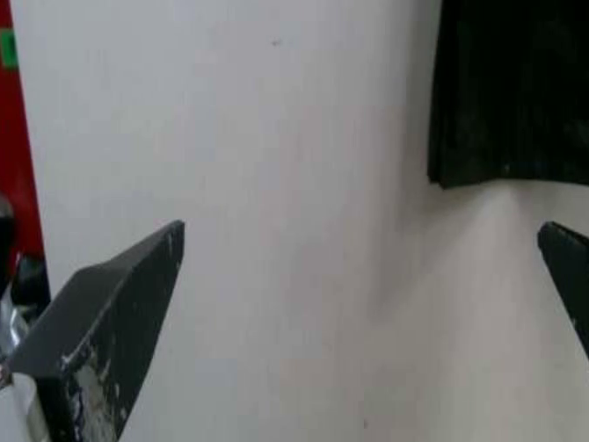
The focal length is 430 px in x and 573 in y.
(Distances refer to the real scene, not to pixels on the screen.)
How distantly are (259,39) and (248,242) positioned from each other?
15.7cm

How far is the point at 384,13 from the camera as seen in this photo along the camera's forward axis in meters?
0.405

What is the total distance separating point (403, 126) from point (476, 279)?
14.7 cm

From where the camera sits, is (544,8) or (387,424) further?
(387,424)

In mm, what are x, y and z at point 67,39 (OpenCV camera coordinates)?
(-230, -138, 451)

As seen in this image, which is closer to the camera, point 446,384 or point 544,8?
point 544,8

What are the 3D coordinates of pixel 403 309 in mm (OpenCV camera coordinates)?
(120, 72, 460)

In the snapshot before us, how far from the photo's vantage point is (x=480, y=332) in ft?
1.490

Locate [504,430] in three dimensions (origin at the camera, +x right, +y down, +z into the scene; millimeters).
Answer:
(240, 179, 472)

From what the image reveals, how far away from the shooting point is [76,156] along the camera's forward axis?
0.473 meters

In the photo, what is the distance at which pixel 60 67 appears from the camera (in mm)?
458

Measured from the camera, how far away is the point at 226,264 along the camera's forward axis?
47.4 cm

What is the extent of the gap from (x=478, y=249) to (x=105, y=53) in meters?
0.412

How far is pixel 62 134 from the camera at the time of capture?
1.544 feet

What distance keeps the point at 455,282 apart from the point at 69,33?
1.454ft

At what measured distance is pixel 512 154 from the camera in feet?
1.272

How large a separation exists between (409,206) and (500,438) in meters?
0.235

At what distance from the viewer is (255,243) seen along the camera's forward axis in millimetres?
466

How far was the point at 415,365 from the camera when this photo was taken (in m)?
0.470

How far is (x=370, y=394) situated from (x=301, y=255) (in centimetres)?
14.7
